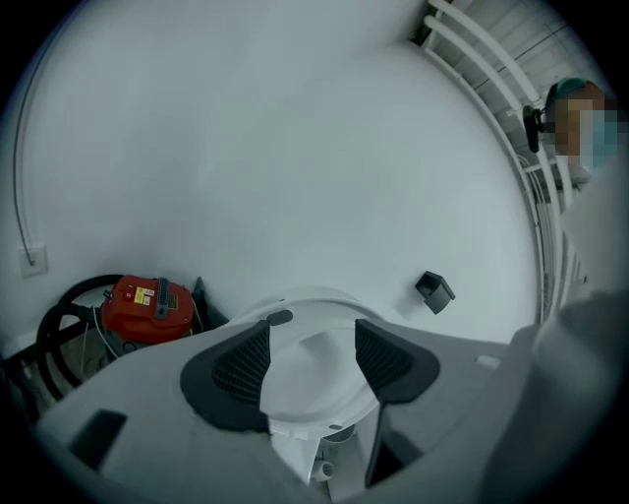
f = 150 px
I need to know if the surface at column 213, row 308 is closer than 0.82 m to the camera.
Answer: Yes
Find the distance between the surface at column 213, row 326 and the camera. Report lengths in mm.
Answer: 470 mm
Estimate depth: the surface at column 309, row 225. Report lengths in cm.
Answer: 59.1 cm
